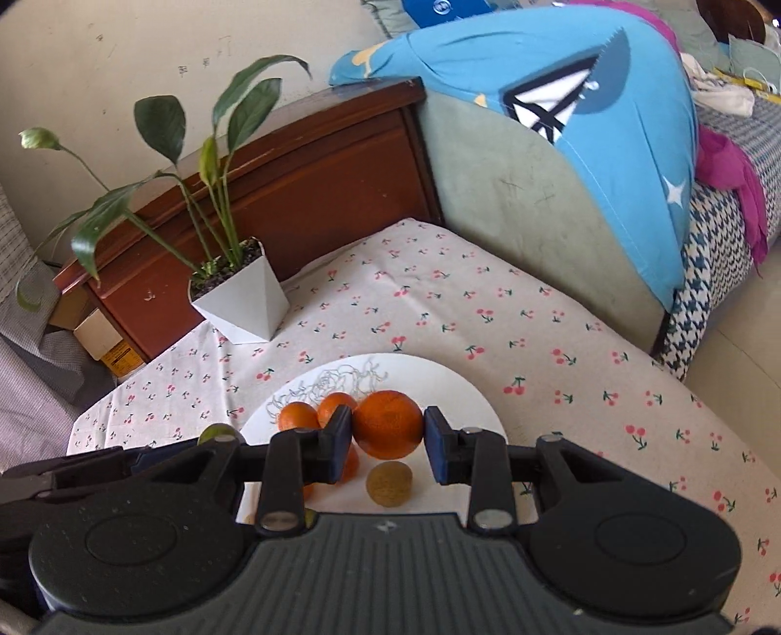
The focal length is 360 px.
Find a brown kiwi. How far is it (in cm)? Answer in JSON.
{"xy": [389, 485], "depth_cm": 18.8}
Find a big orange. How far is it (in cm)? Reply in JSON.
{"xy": [388, 424], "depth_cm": 12.7}
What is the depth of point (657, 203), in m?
0.19
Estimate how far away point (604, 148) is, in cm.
19.6
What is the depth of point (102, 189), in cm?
57.0
